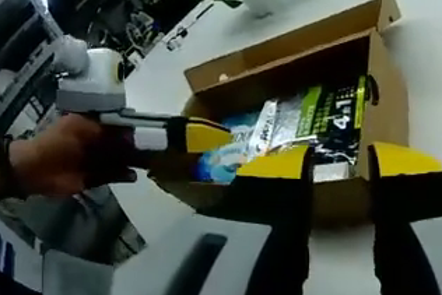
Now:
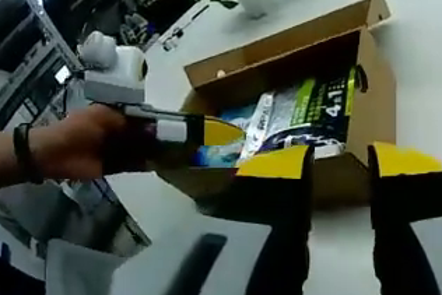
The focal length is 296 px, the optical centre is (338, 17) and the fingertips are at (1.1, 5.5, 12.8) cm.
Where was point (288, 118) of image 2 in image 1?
[293, 128]
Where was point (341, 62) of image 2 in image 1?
[350, 69]
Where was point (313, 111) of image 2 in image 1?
[320, 122]
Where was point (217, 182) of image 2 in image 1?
[218, 192]
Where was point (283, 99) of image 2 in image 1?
[287, 108]
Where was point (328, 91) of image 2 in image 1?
[335, 100]
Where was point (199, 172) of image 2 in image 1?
[201, 187]
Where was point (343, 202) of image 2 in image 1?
[348, 221]
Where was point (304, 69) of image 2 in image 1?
[309, 75]
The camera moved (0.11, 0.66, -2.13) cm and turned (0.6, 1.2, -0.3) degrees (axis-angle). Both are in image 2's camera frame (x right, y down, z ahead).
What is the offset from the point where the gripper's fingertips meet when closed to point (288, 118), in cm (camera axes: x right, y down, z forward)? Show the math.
Match in image 1: (293, 128)
Lens distortion: too large to triangulate
Depth by eye ≈ 31.0 cm
Right of the camera ≈ -5.5 cm
Down from the camera ≈ 11.2 cm
From the fingertips = (right, down, depth) - fingertips = (-5.5, 11.2, 31.0) - (1.1, 5.5, 12.8) = (-6.6, 5.7, 18.2) cm
Between the fingers? no
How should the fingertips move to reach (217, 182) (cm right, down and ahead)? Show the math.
Match in image 1: (218, 192)
Lens distortion: too large to triangulate
Depth by eye ≈ 26.6 cm
Right of the camera ≈ -13.2 cm
Down from the camera ≈ 18.1 cm
From the fingertips = (right, down, depth) - fingertips = (-13.2, 18.1, 26.6) - (1.1, 5.5, 12.8) = (-14.3, 12.6, 13.8) cm
Between the fingers? no
